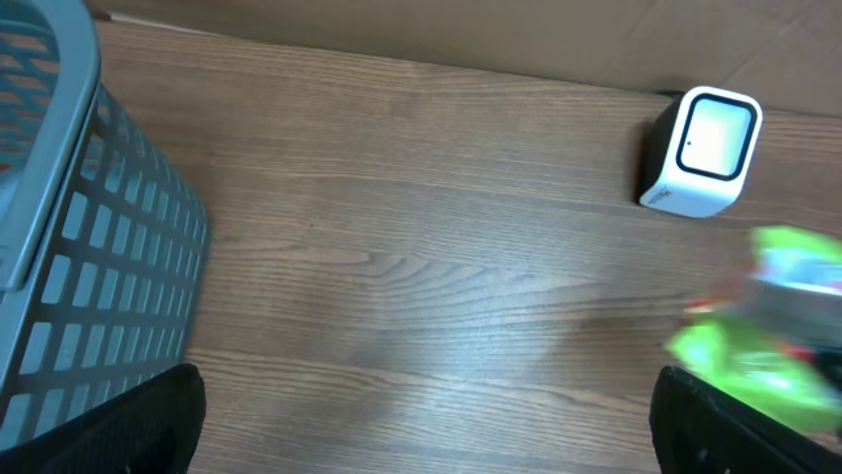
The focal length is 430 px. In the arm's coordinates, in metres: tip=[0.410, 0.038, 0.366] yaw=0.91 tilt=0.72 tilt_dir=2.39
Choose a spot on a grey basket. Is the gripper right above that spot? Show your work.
Grey basket: at (103, 219)
Going straight down, the gripper lands at: (395, 361)
Gap right in the image ≈ -0.194 m
Gap up in the image ≈ 0.090 m
Image right, in the arm's axes = (cos(yaw), sin(yaw)) = (cos(0.91), sin(0.91)) = (0.614, 0.790)
Image up, in the arm's axes = (-sin(yaw), cos(yaw)) = (-0.790, 0.614)
Move = gap right × image right + gap up × image up = -0.194 × (0.614, 0.790) + 0.090 × (-0.790, 0.614) = (-0.190, -0.098) m
Goal = tip + move = (0.410, 0.038) + (-0.190, -0.098) = (0.220, -0.060) m
Distance to move = √((-0.190)² + (-0.098)²) = 0.214 m
Lined up (within 0.02 m)? 0.214 ≥ 0.02, so no
